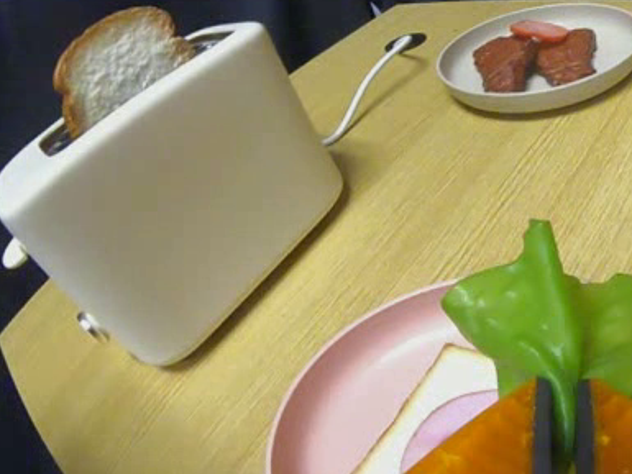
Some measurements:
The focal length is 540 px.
Input: What's the spatial distance between the spot at 409,296 and the pink plate near 340,394?
Output: 6.9 centimetres.
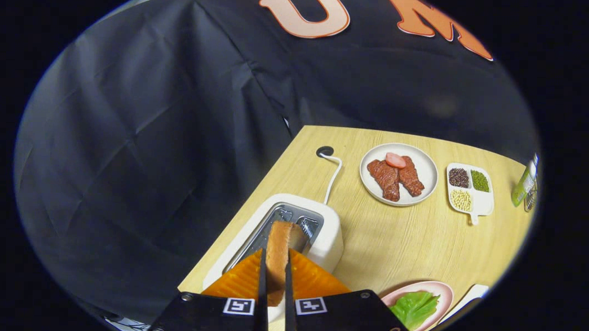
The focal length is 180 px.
Input: What's the spatial distance between the spot at 175,89 and the white toaster near 324,237?
Output: 77.9 centimetres.
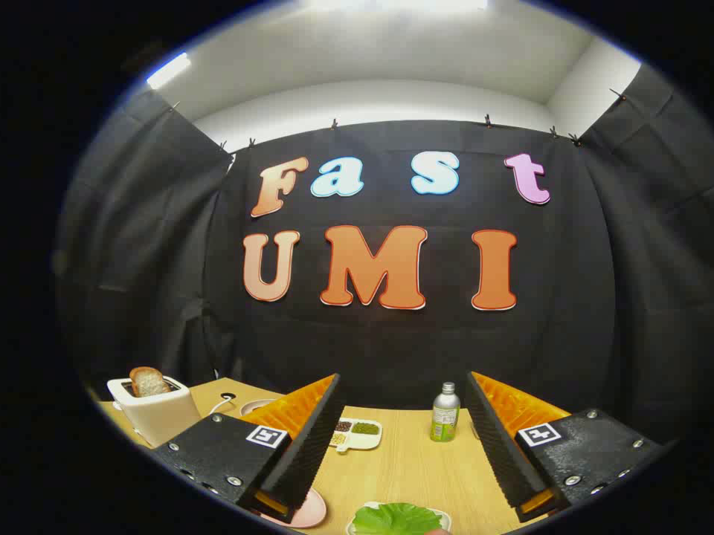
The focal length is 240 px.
Input: What's the spatial distance between the bottle near 445,413 and the spot at 343,241?
Output: 71.6 centimetres.
